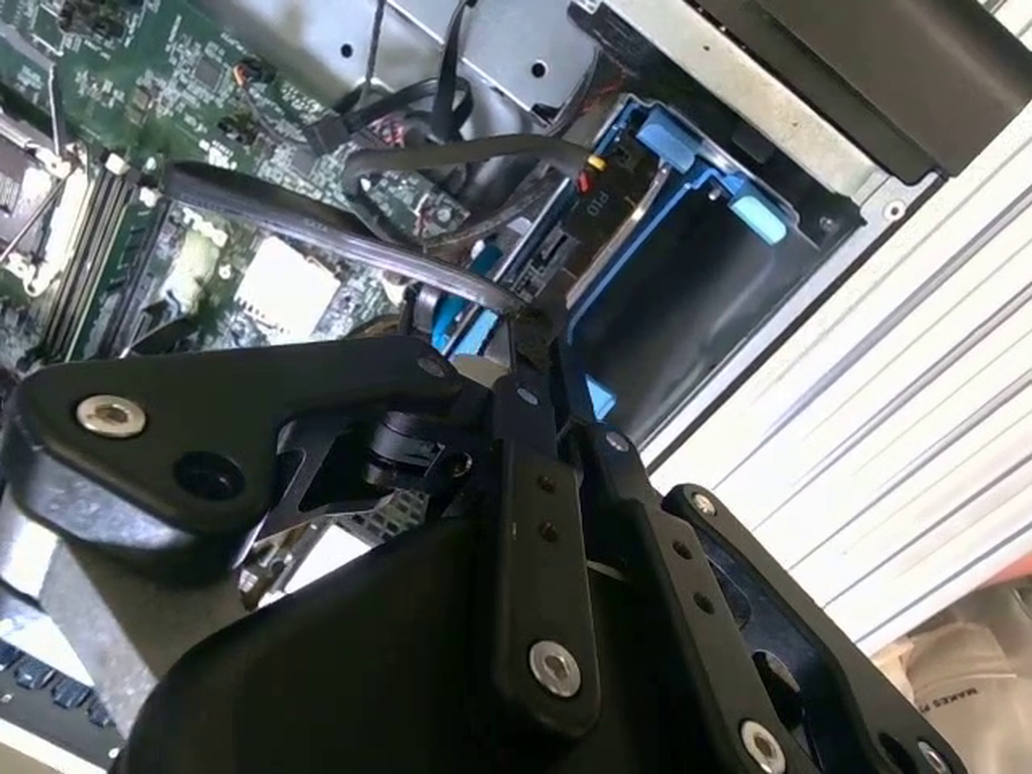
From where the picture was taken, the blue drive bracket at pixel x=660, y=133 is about 6 in away.
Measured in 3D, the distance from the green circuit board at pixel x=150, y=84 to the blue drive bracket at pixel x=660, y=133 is 11 in.
